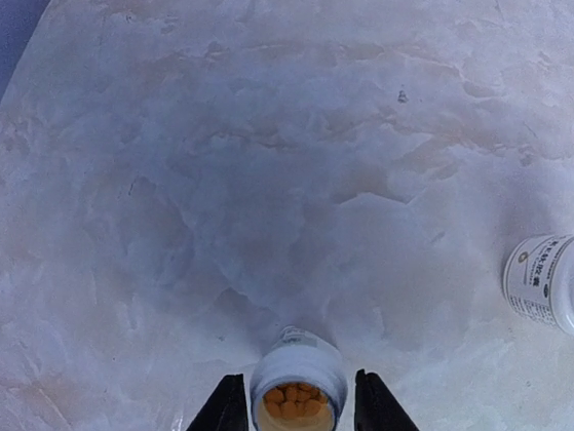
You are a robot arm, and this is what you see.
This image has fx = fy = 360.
Question: I want the one farther from the camera, the small open white bottle seen at 297,399 or point 106,376.
Answer: point 106,376

Question: Next: the capped bottle seen at 567,283 or point 140,17, which is closer to the camera?
Answer: capped bottle seen at 567,283

Question: Relative to point 329,367, how far back does point 2,327 sit? Use centimetres.
Answer: 4.8

Question: What distance is there between the small open white bottle seen at 297,399 and point 140,17? Use centimetres.
Answer: 16.8

Question: depth from camera for point 119,162
Use centimetres.
Answer: 14.0

Question: How far back from the lens is point 10,339? Use centimetres.
Answer: 14.1

